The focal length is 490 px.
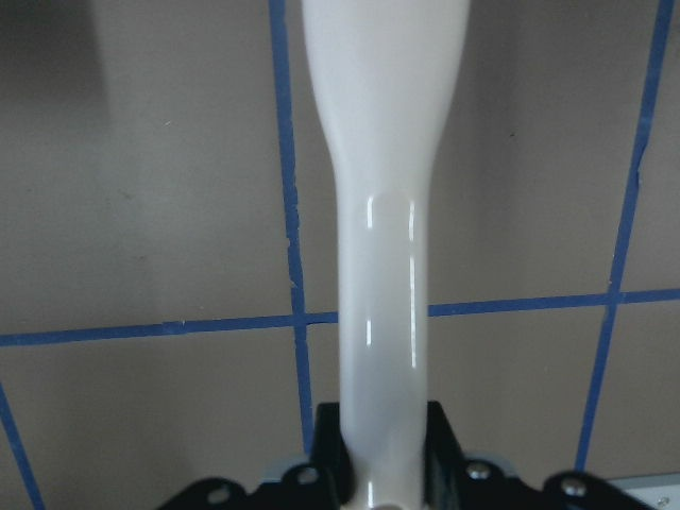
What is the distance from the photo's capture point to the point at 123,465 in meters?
0.421

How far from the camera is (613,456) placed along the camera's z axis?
0.449 metres

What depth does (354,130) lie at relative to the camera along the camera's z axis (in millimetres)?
120

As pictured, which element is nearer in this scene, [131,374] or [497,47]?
[497,47]

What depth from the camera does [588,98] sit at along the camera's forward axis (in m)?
0.331

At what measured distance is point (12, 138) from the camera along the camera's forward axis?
0.319 meters

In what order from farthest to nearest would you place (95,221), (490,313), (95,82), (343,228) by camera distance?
(490,313), (95,221), (95,82), (343,228)

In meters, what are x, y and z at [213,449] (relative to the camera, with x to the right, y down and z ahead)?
(-0.114, 0.170, 0.420)

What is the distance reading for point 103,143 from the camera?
12.71 inches

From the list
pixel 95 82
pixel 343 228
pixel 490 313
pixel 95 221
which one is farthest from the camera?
pixel 490 313

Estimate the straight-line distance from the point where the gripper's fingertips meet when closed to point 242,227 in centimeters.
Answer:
22.2

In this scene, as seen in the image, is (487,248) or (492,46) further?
(487,248)

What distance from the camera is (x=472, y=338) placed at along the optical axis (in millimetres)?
394

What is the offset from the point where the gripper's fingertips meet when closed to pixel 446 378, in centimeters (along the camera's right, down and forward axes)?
(7.2, 4.5, 24.7)

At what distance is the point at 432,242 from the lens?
1.188 feet

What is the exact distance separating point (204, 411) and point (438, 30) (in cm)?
36.9

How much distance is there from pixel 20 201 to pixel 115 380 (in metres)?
0.153

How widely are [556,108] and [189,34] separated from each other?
0.243 metres

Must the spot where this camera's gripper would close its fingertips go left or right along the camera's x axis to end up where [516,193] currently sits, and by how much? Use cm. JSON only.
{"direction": "right", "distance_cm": 11.1}

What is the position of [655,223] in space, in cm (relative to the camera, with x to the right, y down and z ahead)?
(23.1, -2.1, 36.7)

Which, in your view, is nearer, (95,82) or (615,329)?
(95,82)

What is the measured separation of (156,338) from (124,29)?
0.218m

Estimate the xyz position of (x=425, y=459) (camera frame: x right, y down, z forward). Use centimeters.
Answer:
(2.2, 5.8, 13.7)

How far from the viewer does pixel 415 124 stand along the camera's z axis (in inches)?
4.67

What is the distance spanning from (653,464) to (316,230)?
1.281 feet

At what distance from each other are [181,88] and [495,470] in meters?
0.289

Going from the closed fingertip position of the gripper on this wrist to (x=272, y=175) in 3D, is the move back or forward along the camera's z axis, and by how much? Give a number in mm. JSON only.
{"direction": "forward", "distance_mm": 177}
